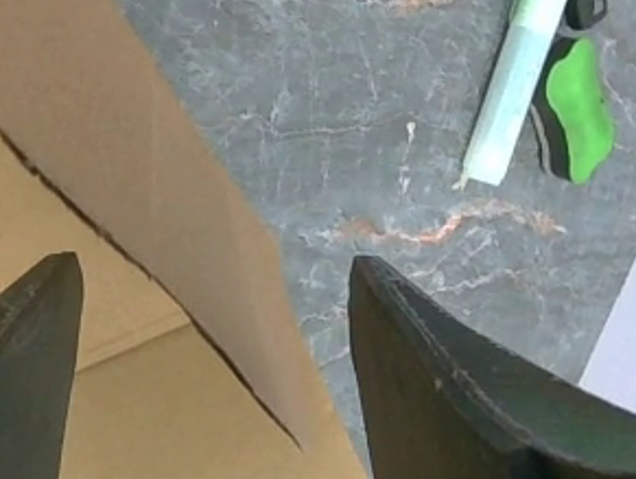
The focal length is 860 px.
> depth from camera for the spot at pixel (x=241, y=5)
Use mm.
About 298 millimeters.
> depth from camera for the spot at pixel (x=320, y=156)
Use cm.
About 34.5 centimeters.
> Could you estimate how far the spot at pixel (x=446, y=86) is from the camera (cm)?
About 38.5 centimeters.
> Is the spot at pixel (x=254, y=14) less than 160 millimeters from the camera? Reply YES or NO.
NO.
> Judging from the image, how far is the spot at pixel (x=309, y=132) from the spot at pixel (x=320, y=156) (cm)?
About 1.3 centimeters.
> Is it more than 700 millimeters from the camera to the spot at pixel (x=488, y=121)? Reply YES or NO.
NO.
